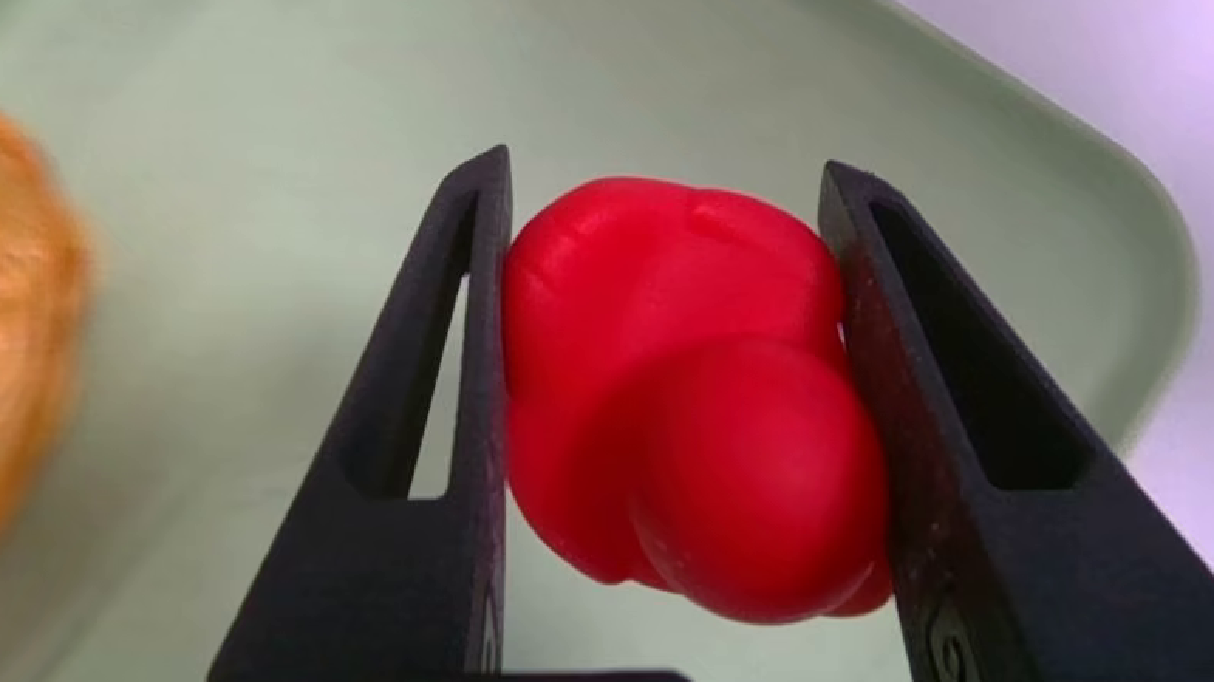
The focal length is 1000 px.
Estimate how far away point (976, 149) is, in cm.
22.9
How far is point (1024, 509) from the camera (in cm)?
8.0
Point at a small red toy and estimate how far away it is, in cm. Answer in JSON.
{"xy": [698, 478], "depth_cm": 9.6}
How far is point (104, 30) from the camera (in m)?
0.239
